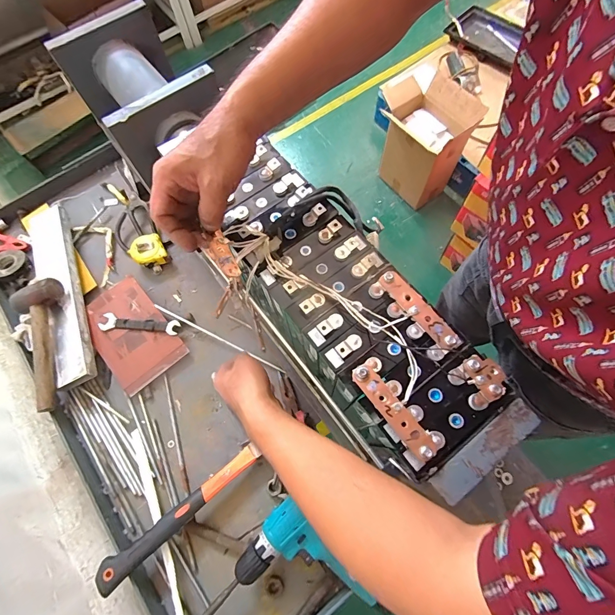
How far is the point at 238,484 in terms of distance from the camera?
0.596 meters

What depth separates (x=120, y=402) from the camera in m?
0.651

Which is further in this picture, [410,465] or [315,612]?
[315,612]

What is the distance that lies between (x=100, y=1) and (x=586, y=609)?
286.2cm

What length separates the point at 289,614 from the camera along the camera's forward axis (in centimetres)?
53.8

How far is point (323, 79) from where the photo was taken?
0.355 meters

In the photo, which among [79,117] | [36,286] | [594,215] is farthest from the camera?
[79,117]

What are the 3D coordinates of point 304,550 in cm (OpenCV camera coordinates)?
(-0.4, 35.7, 51.1)

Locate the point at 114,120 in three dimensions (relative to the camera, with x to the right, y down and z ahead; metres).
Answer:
(-0.307, -0.296, 0.551)

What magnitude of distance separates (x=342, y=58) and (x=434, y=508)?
1.345 ft

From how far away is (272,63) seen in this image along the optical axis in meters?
0.320

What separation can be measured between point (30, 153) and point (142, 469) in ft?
5.912

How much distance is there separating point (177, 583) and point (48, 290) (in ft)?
1.817

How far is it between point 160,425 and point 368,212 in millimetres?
1284

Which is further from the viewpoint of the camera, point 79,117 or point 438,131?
point 79,117

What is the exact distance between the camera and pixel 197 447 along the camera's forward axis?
62.7cm

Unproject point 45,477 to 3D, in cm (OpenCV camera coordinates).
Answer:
(-81.0, 52.7, 107.5)

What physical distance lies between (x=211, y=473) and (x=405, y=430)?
41.1cm

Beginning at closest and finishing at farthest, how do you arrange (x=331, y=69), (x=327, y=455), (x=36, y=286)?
(x=327, y=455), (x=331, y=69), (x=36, y=286)

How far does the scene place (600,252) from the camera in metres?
0.205

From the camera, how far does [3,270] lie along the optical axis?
0.741 metres

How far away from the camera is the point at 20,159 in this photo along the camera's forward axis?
5.791 ft

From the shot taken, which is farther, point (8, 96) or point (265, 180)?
point (8, 96)
